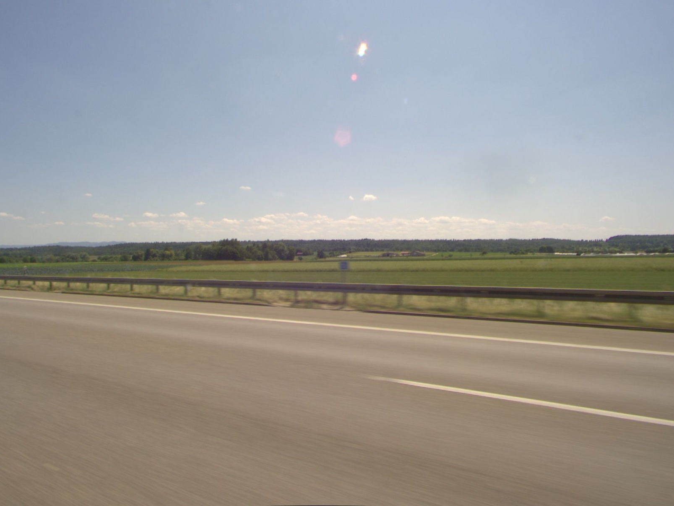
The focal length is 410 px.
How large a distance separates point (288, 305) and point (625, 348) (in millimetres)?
10057

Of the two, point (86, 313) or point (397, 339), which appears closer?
point (397, 339)

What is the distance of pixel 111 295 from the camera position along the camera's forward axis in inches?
766

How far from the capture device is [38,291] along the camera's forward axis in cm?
2258

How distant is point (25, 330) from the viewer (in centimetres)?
920

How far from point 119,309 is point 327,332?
843 centimetres

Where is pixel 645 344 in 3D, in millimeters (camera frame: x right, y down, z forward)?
(5872, 1679, 8161)

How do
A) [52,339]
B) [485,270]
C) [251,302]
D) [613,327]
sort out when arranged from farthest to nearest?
[485,270] → [251,302] → [613,327] → [52,339]

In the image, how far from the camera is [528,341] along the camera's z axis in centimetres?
824

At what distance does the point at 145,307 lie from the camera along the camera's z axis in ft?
47.5

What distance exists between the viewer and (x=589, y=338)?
878cm

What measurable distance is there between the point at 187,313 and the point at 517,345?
937cm

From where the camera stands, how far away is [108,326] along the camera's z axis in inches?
388

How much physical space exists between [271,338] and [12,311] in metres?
10.3

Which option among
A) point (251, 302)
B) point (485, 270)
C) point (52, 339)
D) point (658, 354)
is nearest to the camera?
point (658, 354)

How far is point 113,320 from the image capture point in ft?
35.9

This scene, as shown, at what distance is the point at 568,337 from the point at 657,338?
1779 mm

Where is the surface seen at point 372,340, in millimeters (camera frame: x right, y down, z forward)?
(702, 1685, 8336)

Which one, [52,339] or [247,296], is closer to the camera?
[52,339]

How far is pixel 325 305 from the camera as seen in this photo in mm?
14652

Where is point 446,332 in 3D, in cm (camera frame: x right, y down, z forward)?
(244, 171, 934)

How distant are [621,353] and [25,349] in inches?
410

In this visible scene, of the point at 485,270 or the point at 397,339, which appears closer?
the point at 397,339
